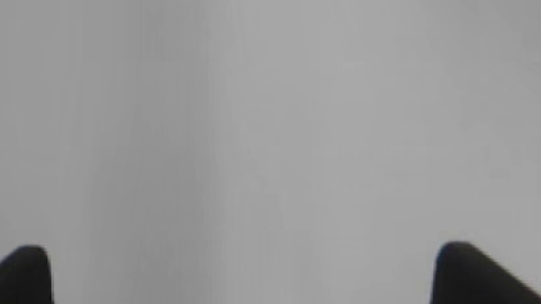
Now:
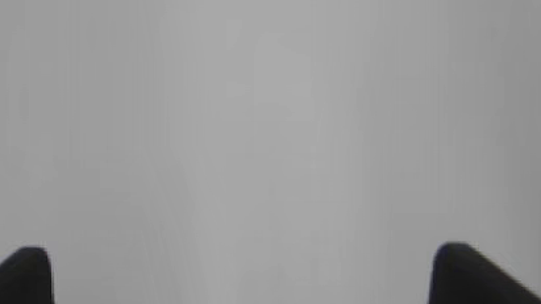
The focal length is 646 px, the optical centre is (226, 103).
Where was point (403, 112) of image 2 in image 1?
[449, 81]
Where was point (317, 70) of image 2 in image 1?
[365, 32]
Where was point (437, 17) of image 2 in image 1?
out of view
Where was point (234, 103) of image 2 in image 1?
[281, 70]
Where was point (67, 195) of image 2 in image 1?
[126, 169]
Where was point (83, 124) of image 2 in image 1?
[135, 94]
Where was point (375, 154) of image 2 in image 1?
[418, 128]
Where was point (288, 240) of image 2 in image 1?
[331, 215]
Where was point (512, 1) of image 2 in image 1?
out of view
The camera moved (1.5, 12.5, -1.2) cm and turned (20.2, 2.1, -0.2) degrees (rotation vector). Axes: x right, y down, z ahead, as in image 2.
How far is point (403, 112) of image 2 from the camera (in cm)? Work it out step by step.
Same point in image 1: (449, 81)
Lens distortion: small
With the camera's turn undone = (449, 81) rotated by (-20.2, -2.1, 0.2) degrees = (433, 316)
Shift in y = 316 - 112 = 204 px
Pixels from centre = 316 - 103 = 213 px
Depth = (focal length · move down - pixels from centre · move ahead) / shift = (646 · 12.5 - 213 · (-1.2)) / 204 = (8075 - (-255.6)) / 204 = 8330.6 / 204 = 40.8 cm
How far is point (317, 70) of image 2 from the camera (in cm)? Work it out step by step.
Same point in image 1: (365, 32)
Lens distortion: small
With the camera's turn undone = (365, 32) rotated by (-20.2, -2.1, 0.2) degrees = (343, 263)
Shift in y = 263 - 70 = 193 px
Pixels from centre = 263 - 103 = 160 px
Depth = (focal length · move down - pixels from centre · move ahead) / shift = (646 · 12.5 - 160 · (-1.2)) / 193 = (8075 - (-192)) / 193 = 8267 / 193 = 42.8 cm
